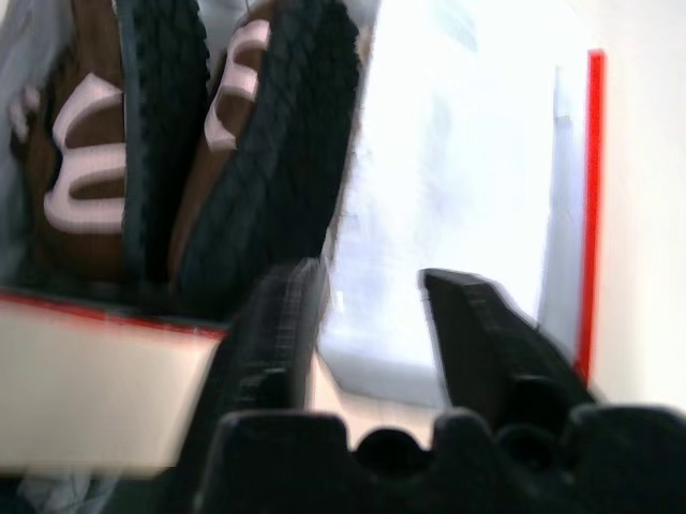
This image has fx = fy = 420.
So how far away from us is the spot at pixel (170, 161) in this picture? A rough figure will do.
Approximately 187 mm.
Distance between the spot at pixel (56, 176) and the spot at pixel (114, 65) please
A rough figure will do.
Approximately 52 mm.
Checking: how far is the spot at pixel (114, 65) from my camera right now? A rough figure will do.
Approximately 171 mm.
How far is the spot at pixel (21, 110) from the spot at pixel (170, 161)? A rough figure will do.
Approximately 66 mm.
